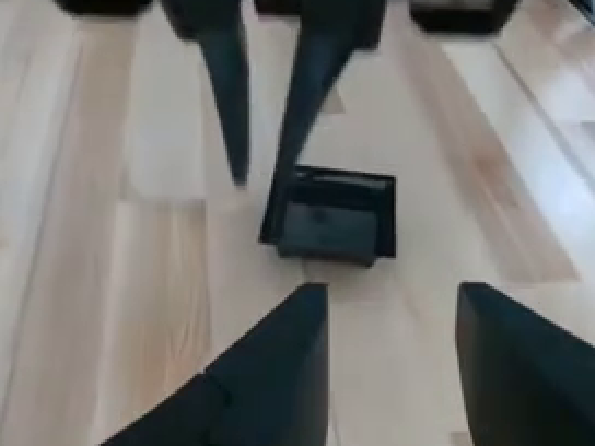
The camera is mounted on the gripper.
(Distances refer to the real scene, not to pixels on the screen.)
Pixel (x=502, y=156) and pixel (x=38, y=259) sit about 258 millimeters from each other.
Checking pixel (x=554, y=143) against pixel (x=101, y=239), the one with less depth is pixel (x=101, y=239).
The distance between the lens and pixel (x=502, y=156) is 411 millimeters.
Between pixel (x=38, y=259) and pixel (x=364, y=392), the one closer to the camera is pixel (x=364, y=392).
